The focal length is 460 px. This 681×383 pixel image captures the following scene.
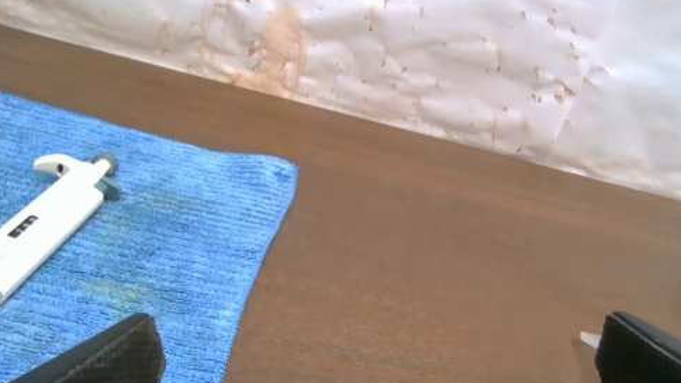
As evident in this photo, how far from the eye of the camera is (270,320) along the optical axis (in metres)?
0.308

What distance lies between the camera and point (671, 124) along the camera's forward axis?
1.928ft

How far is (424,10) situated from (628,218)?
0.363 meters

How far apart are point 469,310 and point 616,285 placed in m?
0.179

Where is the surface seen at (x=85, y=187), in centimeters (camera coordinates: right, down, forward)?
(-18.5, -0.3, 34.3)

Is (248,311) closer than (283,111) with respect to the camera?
Yes

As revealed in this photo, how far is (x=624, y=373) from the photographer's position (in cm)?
8.1

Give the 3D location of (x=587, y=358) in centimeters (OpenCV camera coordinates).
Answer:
(18.9, 12.7, 34.0)

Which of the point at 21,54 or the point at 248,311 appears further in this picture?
the point at 21,54

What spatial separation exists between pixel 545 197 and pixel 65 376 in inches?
21.78

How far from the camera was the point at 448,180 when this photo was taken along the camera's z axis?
1.718 ft

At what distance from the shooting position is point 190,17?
22.96 inches

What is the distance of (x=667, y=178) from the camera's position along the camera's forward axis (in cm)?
62.4

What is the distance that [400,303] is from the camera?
34.7cm

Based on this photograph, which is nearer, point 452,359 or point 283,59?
point 452,359

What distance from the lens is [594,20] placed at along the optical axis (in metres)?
0.533

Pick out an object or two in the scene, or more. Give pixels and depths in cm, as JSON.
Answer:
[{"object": "blue cloth", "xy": [196, 200], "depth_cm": 39.1}, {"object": "white pipette", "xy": [26, 231], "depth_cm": 29.5}]

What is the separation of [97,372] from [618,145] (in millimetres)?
684
